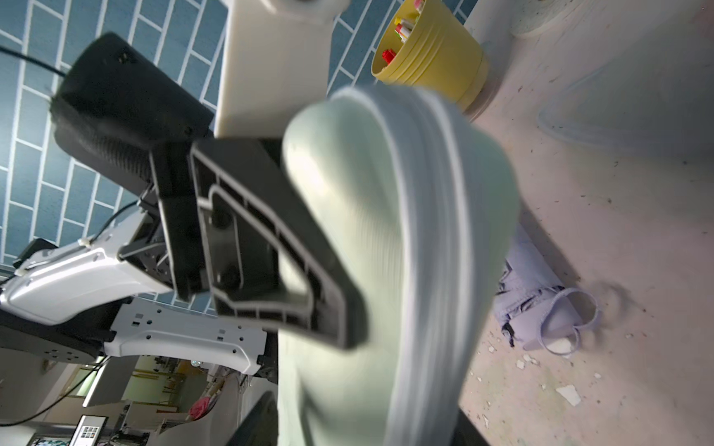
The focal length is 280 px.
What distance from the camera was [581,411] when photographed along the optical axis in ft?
0.710

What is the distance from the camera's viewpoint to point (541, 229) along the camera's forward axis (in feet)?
0.978

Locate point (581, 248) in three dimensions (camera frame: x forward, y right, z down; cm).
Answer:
(26.2, 20.5, 2.2)

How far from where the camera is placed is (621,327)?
21.9 cm

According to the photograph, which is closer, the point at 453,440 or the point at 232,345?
the point at 453,440

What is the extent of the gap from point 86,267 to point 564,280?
0.429m

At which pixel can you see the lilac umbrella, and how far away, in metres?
[543,302], 0.243 metres

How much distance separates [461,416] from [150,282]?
260 mm

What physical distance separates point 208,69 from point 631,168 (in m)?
0.630

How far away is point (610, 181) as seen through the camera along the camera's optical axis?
0.871 feet

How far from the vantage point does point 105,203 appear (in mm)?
568

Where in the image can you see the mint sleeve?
[397,264]

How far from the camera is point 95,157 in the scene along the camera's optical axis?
6.52 inches

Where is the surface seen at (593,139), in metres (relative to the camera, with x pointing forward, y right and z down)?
(0.293, 0.236, -0.077)

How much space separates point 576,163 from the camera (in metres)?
0.297

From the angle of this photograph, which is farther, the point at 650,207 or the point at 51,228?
the point at 51,228

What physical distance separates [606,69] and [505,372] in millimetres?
311

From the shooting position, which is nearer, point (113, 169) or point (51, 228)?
point (113, 169)

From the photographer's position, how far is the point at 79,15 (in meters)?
0.455
